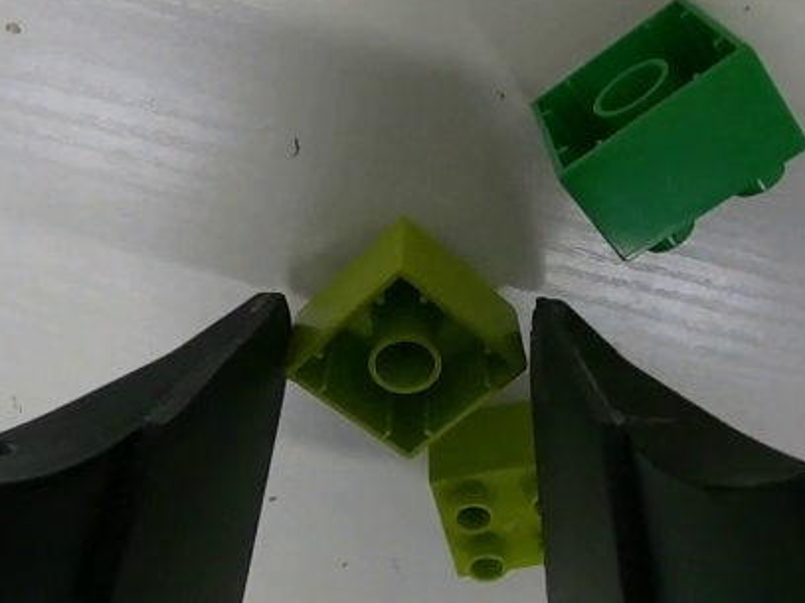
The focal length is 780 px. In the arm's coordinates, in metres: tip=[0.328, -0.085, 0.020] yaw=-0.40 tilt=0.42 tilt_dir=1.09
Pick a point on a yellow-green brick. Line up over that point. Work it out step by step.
Yellow-green brick: at (406, 366)
Going straight down, the gripper lands at: (395, 317)
Gap right in the image: about 0.002 m
Gap up in the image: about -0.005 m
Image right, in the arm's axes = (cos(yaw), sin(yaw)) = (cos(-0.40), sin(-0.40)) = (0.921, -0.389)
Image up, in the arm's axes = (-sin(yaw), cos(yaw)) = (0.389, 0.921)
Move = gap right * image right + gap up * image up = 0.002 * (0.921, -0.389) + (-0.005) * (0.389, 0.921) = (0.000, -0.005) m
Goal = tip + move = (0.328, -0.085) + (0.000, -0.005) = (0.328, -0.090) m
Distance to move = sqrt(0.000^2 + (-0.005)^2) = 0.005 m
Lined up before the move (within 0.02 m)? 0.005 < 0.02, so yes
